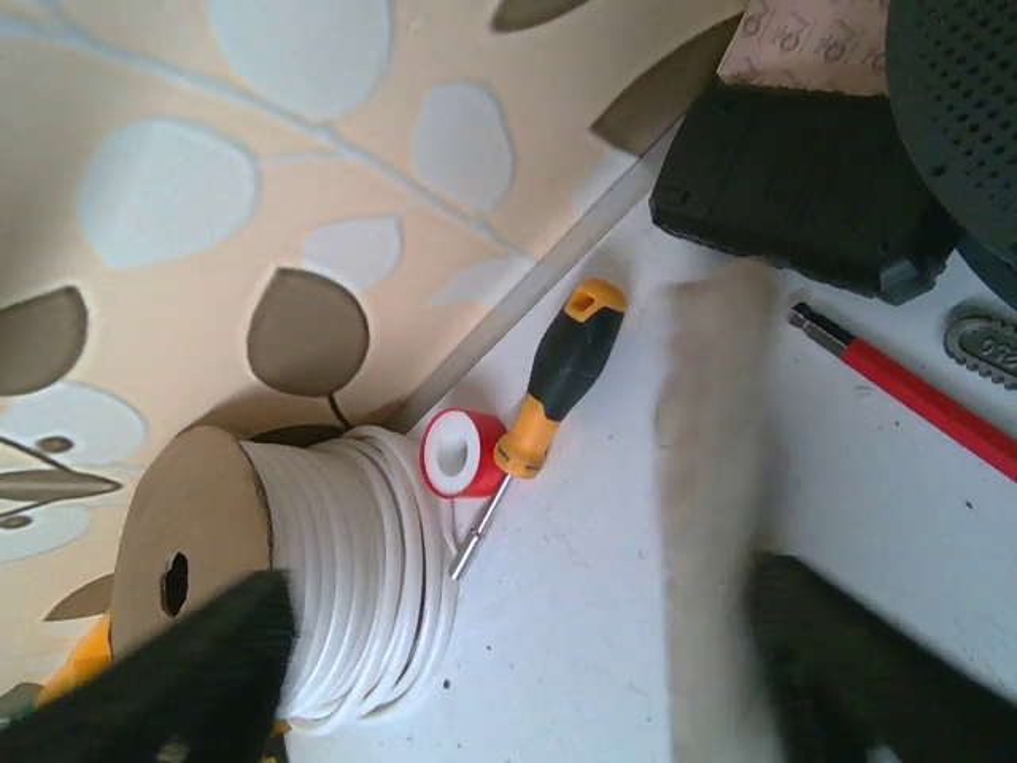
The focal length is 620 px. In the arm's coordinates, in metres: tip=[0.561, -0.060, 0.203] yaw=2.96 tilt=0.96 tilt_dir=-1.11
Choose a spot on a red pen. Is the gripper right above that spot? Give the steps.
Red pen: at (997, 449)
Where the gripper would land: (835, 559)
Offset right in the picture ~ 0.054 m
Offset up in the picture ~ 0.035 m
Picture right, in the arm's axes = (cos(yaw), sin(yaw)) = (cos(2.96), sin(2.96)) = (-0.984, 0.181)
Picture up, in the arm's axes = (-sin(yaw), cos(yaw)) = (-0.181, -0.984)
Move = offset right * picture right + offset up * picture up = 0.054 * (-0.984, 0.181) + 0.035 * (-0.181, -0.984) = (-0.059, -0.025) m
Goal = tip + move = (0.561, -0.060) + (-0.059, -0.025) = (0.502, -0.085) m
Length of the move = sqrt((-0.059)**2 + (-0.025)**2) = 0.064 m
Lined up (within 0.02 m)? 0.064 >= 0.02, so no
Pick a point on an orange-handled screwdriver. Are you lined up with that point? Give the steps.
Orange-handled screwdriver: at (574, 350)
Where the gripper would land: (835, 559)
Offset right in the picture ~ -0.093 m
Offset up in the picture ~ 0.094 m
Picture right, in the arm's axes = (cos(yaw), sin(yaw)) = (cos(2.96), sin(2.96)) = (-0.984, 0.181)
Picture up, in the arm's axes = (-sin(yaw), cos(yaw)) = (-0.181, -0.984)
Move = offset right * picture right + offset up * picture up = -0.093 * (-0.984, 0.181) + 0.094 * (-0.181, -0.984) = (0.074, -0.109) m
Goal = tip + move = (0.561, -0.060) + (0.074, -0.109) = (0.635, -0.169) m
Length of the move = sqrt(0.074**2 + (-0.109)**2) = 0.132 m
Lined up (within 0.02 m)? 0.132 >= 0.02, so no
